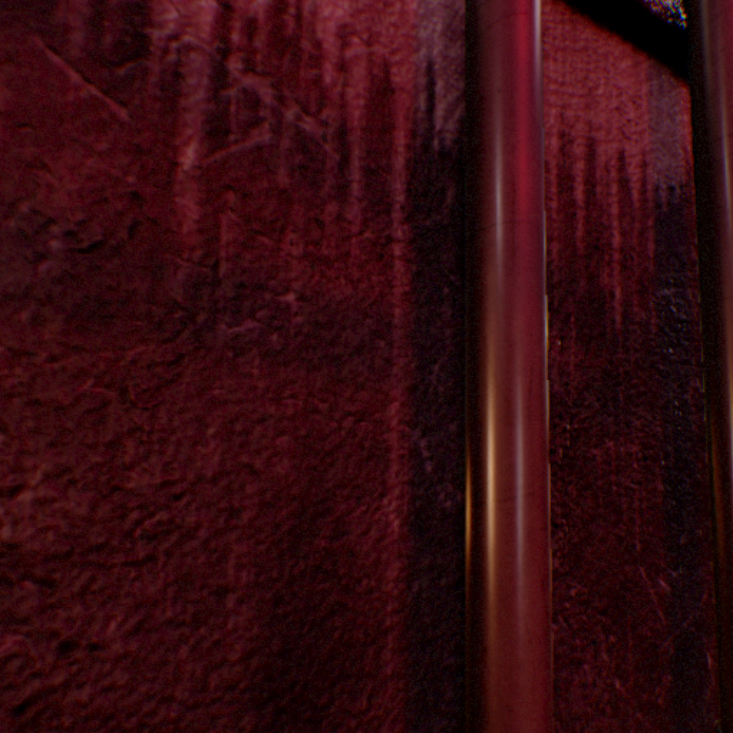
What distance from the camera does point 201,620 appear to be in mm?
911

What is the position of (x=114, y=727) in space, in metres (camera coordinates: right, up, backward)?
(-0.47, -0.67, -0.82)

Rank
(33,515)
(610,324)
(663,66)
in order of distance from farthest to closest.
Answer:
(663,66) > (610,324) > (33,515)

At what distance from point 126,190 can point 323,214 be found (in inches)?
16.9

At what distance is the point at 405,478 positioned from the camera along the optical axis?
117 cm

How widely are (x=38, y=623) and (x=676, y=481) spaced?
1.97m

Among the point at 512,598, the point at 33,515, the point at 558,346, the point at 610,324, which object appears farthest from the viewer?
the point at 610,324

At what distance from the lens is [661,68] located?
1952mm

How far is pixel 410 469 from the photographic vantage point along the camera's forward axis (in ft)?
3.87

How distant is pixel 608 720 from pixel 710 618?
661 millimetres

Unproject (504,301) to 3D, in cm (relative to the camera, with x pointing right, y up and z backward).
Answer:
(31, 14, -105)

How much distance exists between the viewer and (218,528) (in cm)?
95

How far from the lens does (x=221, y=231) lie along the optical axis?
3.37ft

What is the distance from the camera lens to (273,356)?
3.43 feet

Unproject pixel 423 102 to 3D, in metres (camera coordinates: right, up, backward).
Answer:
(0.16, 0.74, -1.34)

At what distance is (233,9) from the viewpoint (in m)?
1.10

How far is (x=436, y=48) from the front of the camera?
138 centimetres

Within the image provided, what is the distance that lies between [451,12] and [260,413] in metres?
1.33

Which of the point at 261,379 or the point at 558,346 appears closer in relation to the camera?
the point at 261,379

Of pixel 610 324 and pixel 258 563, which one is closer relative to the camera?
pixel 258 563

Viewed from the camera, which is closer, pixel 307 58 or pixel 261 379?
pixel 261 379

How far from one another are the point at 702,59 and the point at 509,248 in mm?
1429

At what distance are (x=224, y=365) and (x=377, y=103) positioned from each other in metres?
0.82
